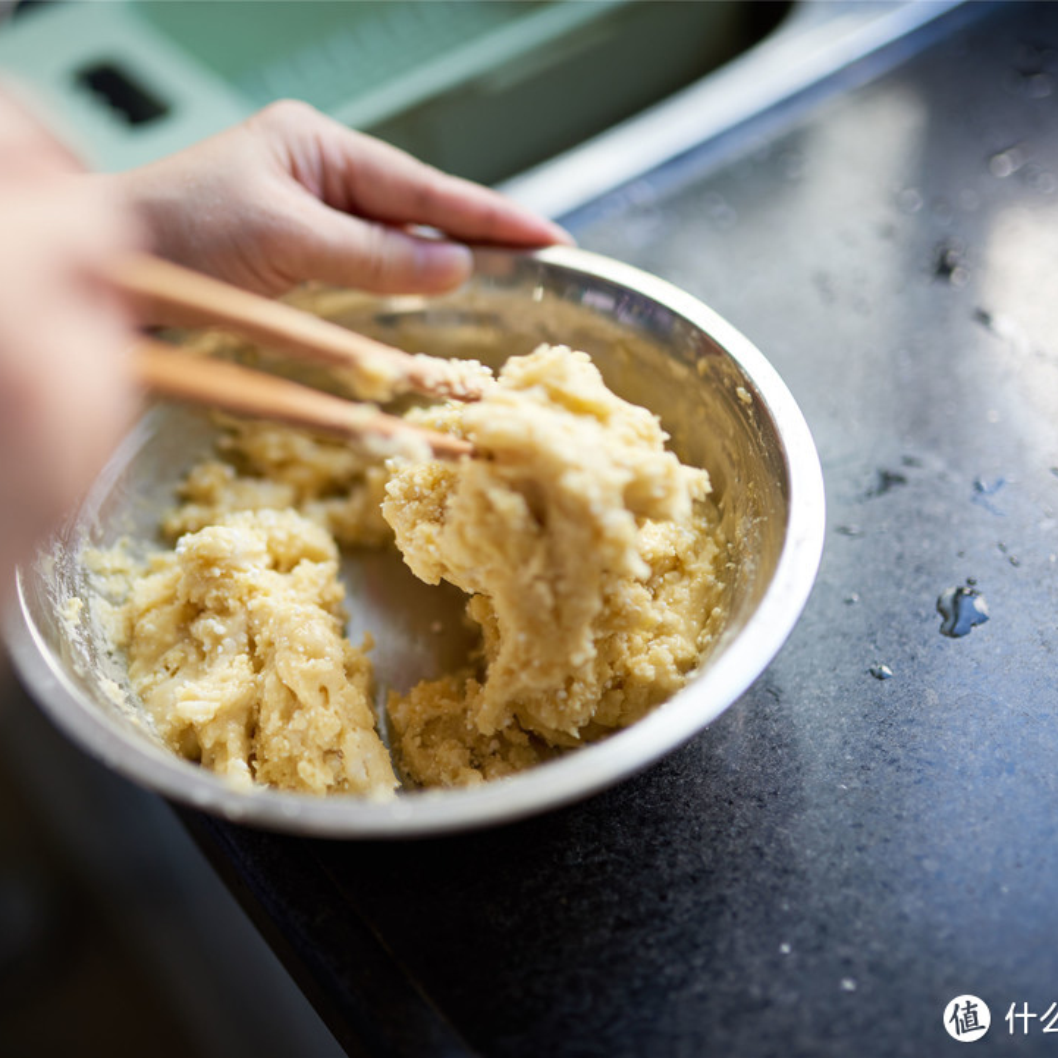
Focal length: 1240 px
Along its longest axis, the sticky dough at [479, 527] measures 15.6 cm.
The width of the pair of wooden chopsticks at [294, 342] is 2.7 cm.
